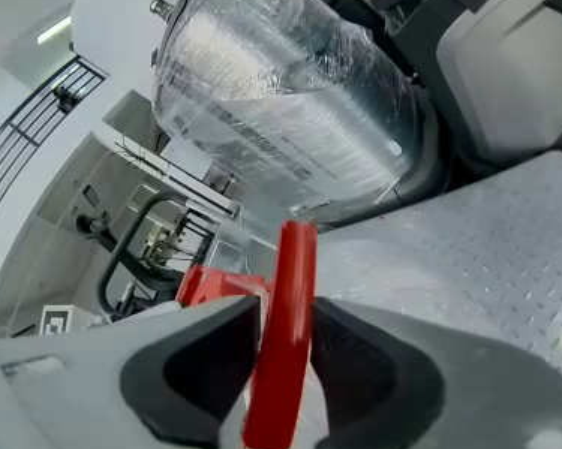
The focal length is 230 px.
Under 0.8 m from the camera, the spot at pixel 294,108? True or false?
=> True.
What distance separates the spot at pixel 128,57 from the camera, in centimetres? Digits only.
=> 219.8
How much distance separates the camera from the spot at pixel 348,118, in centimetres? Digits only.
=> 54.1
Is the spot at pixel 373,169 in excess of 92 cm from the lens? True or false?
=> False.
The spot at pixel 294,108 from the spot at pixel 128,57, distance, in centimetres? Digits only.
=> 325.1
